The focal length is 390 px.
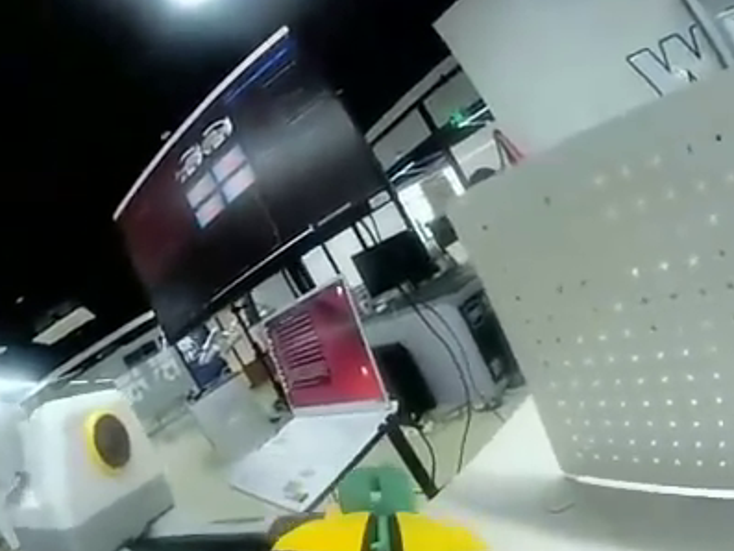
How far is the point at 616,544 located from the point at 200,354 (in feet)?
16.59

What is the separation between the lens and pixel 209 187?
665mm

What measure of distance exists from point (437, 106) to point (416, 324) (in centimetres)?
249.9

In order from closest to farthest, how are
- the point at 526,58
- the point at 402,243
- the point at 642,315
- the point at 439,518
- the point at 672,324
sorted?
1. the point at 672,324
2. the point at 642,315
3. the point at 439,518
4. the point at 526,58
5. the point at 402,243

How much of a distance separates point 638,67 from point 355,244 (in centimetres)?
449.5

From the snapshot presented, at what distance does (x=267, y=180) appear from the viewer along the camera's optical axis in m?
0.61

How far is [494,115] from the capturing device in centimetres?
265.4

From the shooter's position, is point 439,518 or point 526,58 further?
point 526,58

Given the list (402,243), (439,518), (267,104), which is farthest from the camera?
(402,243)

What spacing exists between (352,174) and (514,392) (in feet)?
7.68

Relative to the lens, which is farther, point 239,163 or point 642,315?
point 239,163

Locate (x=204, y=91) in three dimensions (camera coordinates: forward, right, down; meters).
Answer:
(2.454, -1.168, -1.374)

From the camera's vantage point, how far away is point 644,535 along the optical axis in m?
0.25

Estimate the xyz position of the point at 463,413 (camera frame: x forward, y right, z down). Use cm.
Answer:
(254.5, 67.2, 94.7)

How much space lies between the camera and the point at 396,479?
0.400 feet

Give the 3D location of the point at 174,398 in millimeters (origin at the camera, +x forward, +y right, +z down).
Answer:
(4603, -2595, 1567)

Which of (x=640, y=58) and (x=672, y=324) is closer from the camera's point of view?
(x=672, y=324)

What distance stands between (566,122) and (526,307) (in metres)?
2.54

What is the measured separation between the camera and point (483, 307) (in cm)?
245.5

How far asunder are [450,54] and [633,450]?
3.83 meters

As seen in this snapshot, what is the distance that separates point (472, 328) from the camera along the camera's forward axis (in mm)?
2404

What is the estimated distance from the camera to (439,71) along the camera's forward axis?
351.1 centimetres

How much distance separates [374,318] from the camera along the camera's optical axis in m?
3.00
